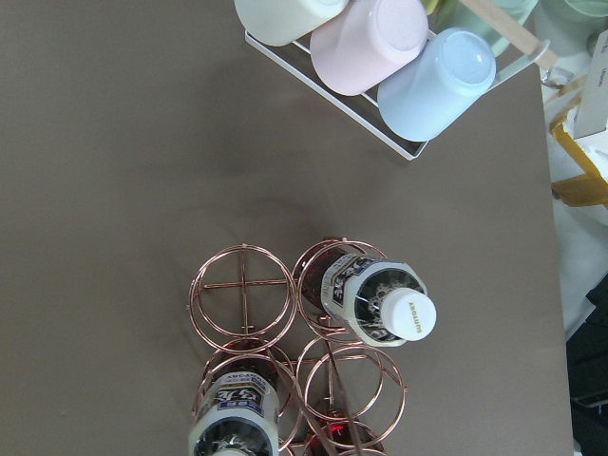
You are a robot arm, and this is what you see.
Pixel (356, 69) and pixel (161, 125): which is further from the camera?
pixel (161, 125)
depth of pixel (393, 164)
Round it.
49 centimeters
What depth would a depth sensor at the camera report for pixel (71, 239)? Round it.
44 centimeters
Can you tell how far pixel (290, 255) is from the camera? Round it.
47 centimeters
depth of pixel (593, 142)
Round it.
50 centimeters
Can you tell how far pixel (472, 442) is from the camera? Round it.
50 centimeters
